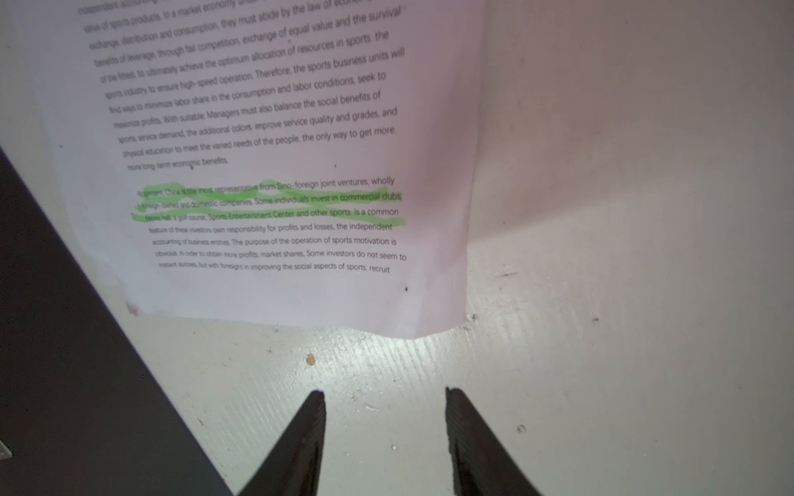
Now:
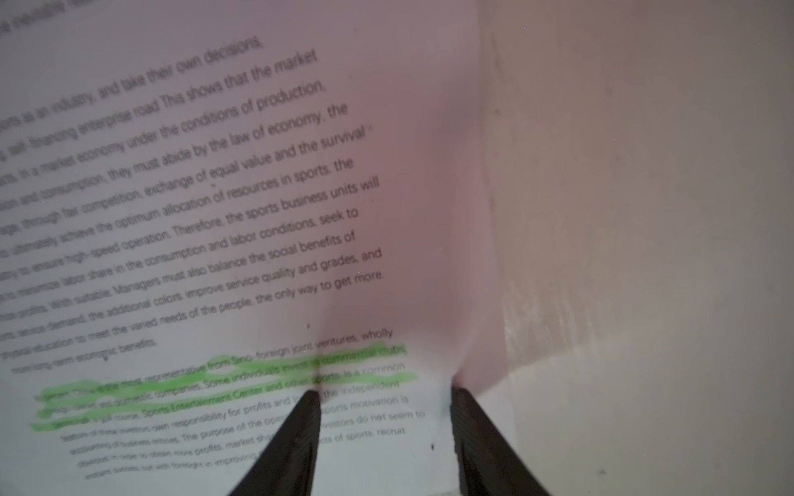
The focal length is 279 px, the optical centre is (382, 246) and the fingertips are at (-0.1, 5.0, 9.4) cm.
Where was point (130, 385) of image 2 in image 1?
[204, 192]
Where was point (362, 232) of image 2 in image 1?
[385, 93]
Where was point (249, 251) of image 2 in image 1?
[305, 97]
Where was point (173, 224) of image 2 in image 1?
[257, 68]
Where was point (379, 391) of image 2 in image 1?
[376, 231]
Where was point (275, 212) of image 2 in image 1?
[328, 68]
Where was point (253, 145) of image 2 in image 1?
[322, 13]
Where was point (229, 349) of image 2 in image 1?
[276, 175]
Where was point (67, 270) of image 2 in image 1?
[179, 93]
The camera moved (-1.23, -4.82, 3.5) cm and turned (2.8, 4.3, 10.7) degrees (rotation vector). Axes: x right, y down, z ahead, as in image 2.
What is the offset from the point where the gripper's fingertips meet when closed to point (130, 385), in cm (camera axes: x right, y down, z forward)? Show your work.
Match in image 1: (204, 192)
Lens distortion: small, but non-square pixels can throw off triangulation
Depth by eye ≈ 10.3 cm
Right of the camera ≈ -9.3 cm
Down from the camera ≈ 4.8 cm
From the fingertips = (right, down, depth) - fingertips = (-9.3, 4.8, 10.3) - (-0.1, 5.0, 9.4) = (-9.2, -0.2, 0.9) cm
Between the fingers? no
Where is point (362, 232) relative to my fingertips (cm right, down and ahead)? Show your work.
Match in image 1: (385, 93)
Lens distortion: small, but non-square pixels can throw off triangulation
Depth by eye ≈ 8.4 cm
Right of the camera = (x - centre x) · depth / focal length = (362 - 382) · 8.4 / 279 = -0.6 cm
Down from the camera = (y - centre y) · depth / focal length = (232 - 246) · 8.4 / 279 = -0.4 cm
From the fingertips = (right, down, depth) - fingertips = (-0.6, -0.4, 8.4) - (-0.1, 5.0, 9.4) = (-0.5, -5.4, -1.0) cm
Between the fingers? no
